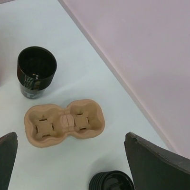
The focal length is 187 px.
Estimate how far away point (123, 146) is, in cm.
58.0
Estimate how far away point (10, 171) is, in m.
0.135
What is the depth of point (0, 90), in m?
0.522
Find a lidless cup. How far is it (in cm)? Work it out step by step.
Location: (36, 71)
Edges: (37, 46), (37, 97)
Apparent size = 97 - 46 = 51 px
Real size ≈ 13.6 cm
Distance from the camera = focal length × real size / apparent size = 187 × 13.6 / 51 = 49.9 cm
